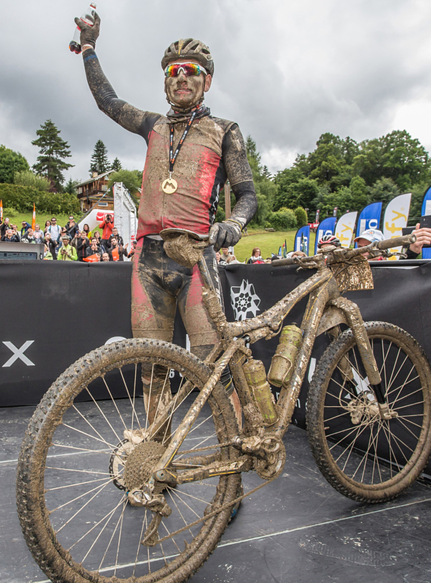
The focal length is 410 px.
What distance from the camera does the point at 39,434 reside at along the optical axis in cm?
147

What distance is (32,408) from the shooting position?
14.2 feet

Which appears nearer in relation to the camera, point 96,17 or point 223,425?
point 223,425

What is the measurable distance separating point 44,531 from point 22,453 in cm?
28

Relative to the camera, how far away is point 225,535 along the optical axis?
214 cm

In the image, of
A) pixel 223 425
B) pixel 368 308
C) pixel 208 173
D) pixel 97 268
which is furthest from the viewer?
pixel 97 268

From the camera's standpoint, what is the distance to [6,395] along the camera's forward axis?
4.26 meters

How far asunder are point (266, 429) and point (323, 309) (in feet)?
2.52

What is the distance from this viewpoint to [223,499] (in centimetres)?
190

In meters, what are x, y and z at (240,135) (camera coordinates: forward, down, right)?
(2.46, -0.92, 0.15)

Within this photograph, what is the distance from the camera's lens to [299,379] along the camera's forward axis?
2.17 m

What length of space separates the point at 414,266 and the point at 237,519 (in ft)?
6.32

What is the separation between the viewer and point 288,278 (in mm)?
3738

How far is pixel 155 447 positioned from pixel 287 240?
180ft

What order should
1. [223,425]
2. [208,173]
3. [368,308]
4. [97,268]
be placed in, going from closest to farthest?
1. [223,425]
2. [208,173]
3. [368,308]
4. [97,268]

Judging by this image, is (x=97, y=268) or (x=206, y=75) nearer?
(x=206, y=75)

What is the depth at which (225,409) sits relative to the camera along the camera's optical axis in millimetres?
1868

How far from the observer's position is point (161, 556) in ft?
6.43

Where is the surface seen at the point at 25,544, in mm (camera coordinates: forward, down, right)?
(2033, 1241, -932)

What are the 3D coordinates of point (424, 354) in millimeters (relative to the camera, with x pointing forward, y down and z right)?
(2580, 390, 1299)

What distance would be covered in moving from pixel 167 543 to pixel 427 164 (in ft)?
296

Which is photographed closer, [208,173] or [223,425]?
[223,425]

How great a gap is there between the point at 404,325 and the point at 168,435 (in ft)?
5.75
